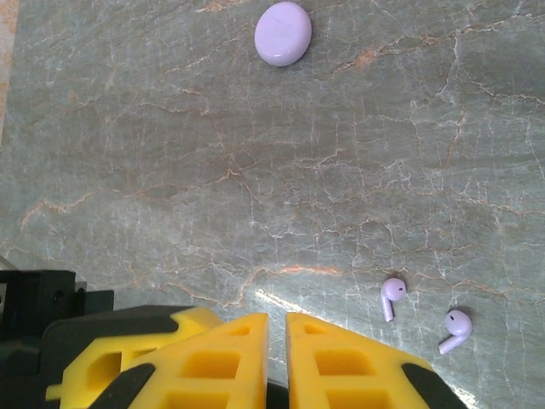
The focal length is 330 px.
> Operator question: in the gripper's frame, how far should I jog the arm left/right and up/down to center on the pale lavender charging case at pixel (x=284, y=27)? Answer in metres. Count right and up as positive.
[0.007, 0.082]
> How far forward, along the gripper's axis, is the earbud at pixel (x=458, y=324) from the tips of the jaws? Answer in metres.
0.092
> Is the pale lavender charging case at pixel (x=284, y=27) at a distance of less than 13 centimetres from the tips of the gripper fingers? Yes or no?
No.
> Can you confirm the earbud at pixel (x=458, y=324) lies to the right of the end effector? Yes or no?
Yes.
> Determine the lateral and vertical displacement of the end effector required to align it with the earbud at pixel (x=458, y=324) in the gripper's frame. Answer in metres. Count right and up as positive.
[0.120, -0.095]
